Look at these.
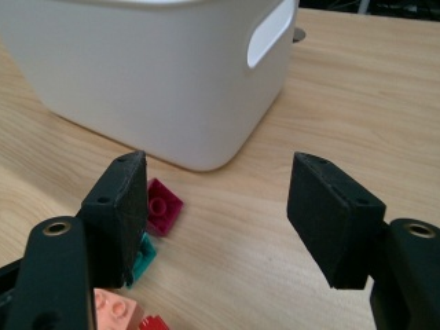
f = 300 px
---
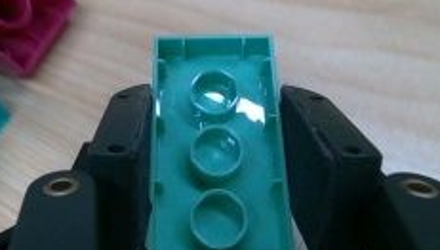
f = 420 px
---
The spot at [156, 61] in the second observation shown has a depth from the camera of 105 mm.
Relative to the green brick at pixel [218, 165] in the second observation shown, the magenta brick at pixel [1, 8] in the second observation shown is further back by 29 mm.
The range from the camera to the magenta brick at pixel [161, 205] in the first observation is 224 mm.
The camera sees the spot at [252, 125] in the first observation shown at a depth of 268 mm.
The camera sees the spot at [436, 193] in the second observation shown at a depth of 71 mm.
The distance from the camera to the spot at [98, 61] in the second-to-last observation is 200 mm.
